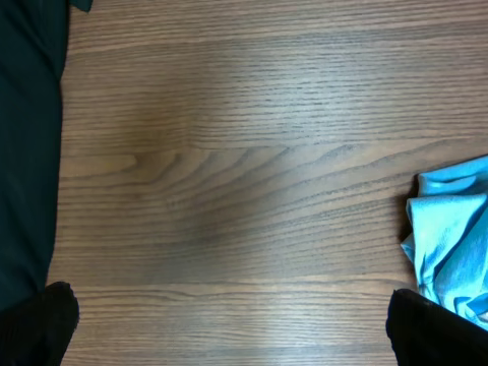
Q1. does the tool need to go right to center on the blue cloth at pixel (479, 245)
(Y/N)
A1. Y

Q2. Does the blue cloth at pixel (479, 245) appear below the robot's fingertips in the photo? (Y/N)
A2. N

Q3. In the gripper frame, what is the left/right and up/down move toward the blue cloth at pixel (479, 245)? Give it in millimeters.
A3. 202 right / 90 down

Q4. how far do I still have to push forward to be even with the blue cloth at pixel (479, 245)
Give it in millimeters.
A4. 148

